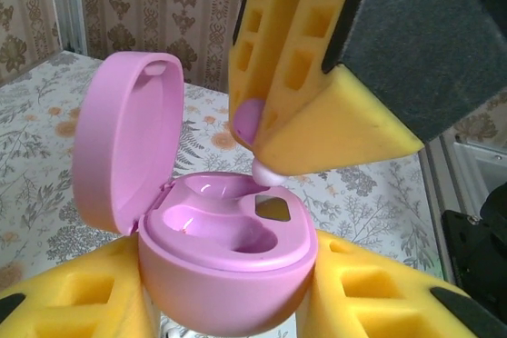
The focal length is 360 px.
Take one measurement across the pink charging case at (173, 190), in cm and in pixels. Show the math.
Physical size ≈ 5.8 cm
Edge pixels: (88, 91), (285, 318)
Size in pixels = √((285 - 88)² + (318 - 91)²) = 301 px
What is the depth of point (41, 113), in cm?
56.3
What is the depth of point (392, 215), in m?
0.470
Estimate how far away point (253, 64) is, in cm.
11.1
